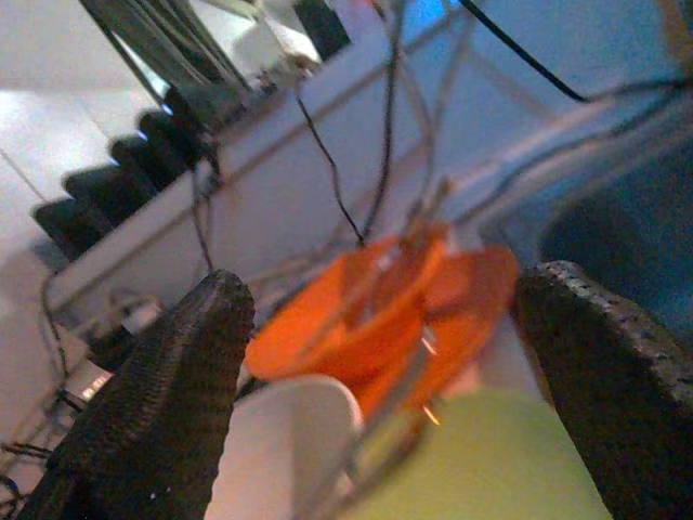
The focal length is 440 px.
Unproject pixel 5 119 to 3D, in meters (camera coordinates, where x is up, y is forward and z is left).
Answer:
(0.271, 0.817, 0.649)

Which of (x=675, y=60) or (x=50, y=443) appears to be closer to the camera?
(x=675, y=60)

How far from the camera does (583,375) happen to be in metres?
0.077

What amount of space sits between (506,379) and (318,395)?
0.110m

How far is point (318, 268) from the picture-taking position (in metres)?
0.571

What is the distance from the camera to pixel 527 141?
0.493 m

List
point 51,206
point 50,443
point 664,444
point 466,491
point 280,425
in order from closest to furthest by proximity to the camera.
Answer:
1. point 664,444
2. point 466,491
3. point 280,425
4. point 50,443
5. point 51,206

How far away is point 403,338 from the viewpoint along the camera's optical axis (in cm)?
33.6

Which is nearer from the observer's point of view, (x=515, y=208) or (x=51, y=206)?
(x=515, y=208)

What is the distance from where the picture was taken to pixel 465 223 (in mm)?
503

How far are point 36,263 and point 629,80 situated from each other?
874 millimetres

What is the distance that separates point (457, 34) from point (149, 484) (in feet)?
1.606

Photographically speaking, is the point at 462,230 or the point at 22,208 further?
the point at 22,208

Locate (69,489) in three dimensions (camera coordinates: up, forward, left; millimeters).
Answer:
(-27, 52, 34)

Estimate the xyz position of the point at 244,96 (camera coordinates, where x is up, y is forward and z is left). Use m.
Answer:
(0.184, 0.481, 0.116)

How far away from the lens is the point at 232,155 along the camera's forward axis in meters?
0.536

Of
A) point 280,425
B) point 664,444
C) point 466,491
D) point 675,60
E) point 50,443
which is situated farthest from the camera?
point 50,443

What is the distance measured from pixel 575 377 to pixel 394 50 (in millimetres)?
443

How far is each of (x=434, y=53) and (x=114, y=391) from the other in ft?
1.566

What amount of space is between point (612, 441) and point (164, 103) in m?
0.653

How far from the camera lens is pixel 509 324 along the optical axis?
0.297m

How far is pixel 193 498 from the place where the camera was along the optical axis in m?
0.070

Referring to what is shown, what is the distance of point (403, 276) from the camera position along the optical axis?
36.6 centimetres
